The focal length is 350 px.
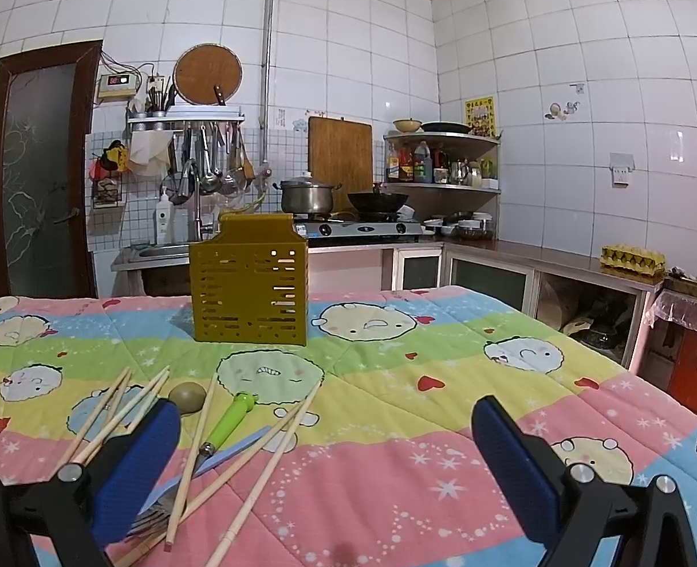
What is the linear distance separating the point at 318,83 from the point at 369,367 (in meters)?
1.963

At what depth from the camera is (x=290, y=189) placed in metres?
1.557

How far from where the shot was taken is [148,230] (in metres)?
1.540

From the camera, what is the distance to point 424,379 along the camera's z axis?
33.9 cm

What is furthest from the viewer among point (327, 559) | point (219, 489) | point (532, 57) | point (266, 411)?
point (532, 57)

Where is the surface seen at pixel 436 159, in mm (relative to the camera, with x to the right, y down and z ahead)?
(566, -792, 2115)

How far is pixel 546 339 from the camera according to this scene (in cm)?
39.9

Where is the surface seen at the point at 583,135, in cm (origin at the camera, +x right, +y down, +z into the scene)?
(129.9, -81.0, 149.1)

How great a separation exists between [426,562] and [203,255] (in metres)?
0.401

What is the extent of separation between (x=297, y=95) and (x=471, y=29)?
1.400 m

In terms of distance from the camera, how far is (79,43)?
1.089 m

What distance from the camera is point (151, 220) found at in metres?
1.537

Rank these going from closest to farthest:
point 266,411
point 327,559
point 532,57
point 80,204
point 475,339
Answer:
point 327,559, point 266,411, point 475,339, point 80,204, point 532,57

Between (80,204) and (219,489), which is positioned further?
(80,204)

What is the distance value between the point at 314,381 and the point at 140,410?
173mm

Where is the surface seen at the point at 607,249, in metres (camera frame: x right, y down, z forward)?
(1.163, -0.162, 1.260)

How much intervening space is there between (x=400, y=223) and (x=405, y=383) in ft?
4.756

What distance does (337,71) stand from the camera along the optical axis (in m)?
1.897

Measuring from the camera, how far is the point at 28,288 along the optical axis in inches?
49.13

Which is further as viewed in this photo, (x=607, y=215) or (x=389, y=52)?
(x=389, y=52)

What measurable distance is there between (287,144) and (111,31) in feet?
4.056

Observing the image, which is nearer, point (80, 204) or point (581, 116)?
point (80, 204)

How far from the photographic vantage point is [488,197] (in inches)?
83.39
